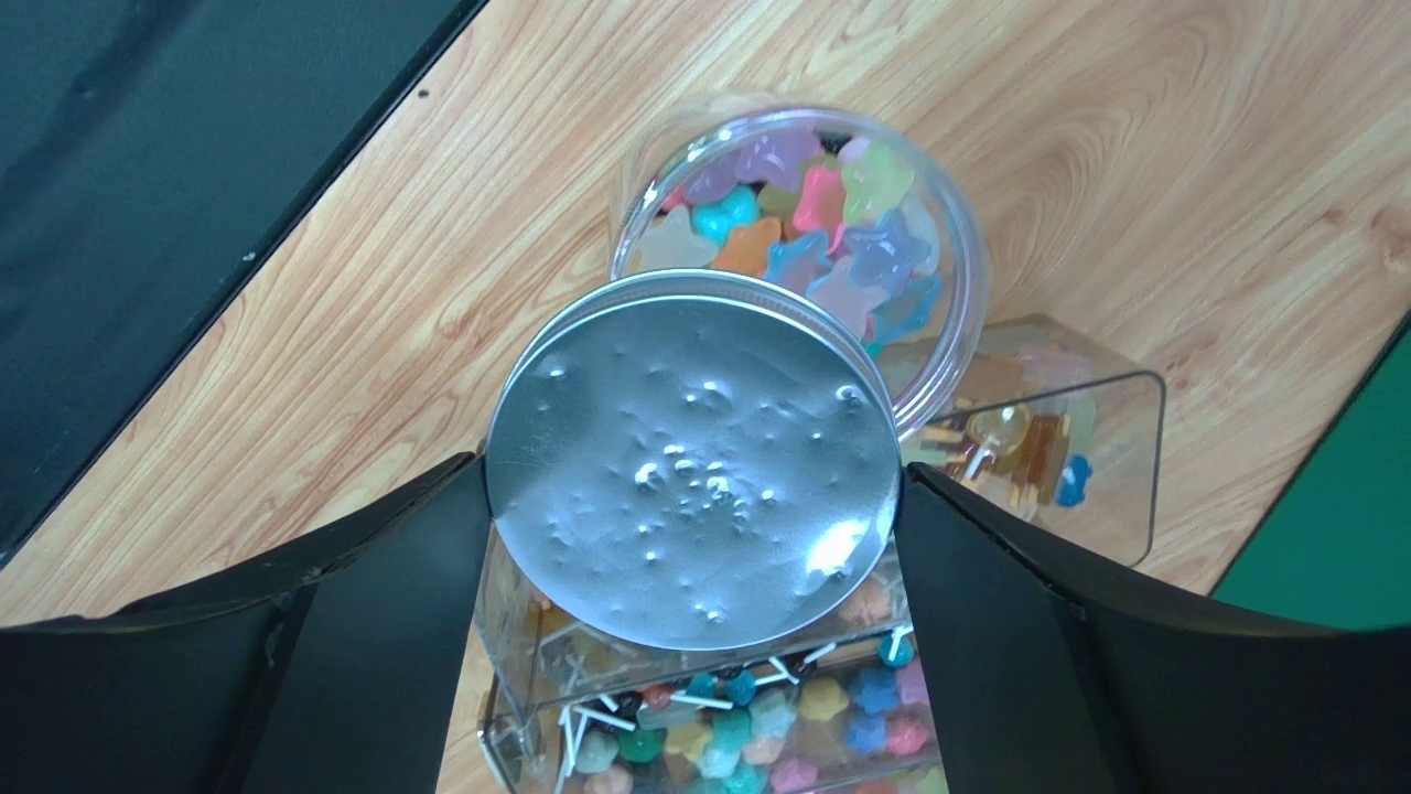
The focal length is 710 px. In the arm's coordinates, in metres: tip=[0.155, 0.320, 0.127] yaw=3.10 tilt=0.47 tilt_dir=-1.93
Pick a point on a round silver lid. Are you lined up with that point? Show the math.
Round silver lid: pixel (692, 459)
Where the gripper would land: (693, 476)
Error right in the picture ≈ -0.001 m
Error up in the picture ≈ 0.012 m
Picture right, in the arm's axes = (cos(yaw), sin(yaw)) = (cos(3.10), sin(3.10)) = (-0.999, 0.042)
Picture up, in the arm's axes = (-sin(yaw), cos(yaw)) = (-0.042, -0.999)
Move = error right × picture right + error up × picture up = -0.001 × (-0.999, 0.042) + 0.012 × (-0.042, -0.999) = (0.000, -0.012) m
Target = tip + move = (0.155, 0.320) + (0.000, -0.012) = (0.155, 0.308) m
Distance to move = √(0.000² + (-0.012)²) = 0.012 m
Lined up (within 0.02 m)? 0.012 < 0.02, so yes
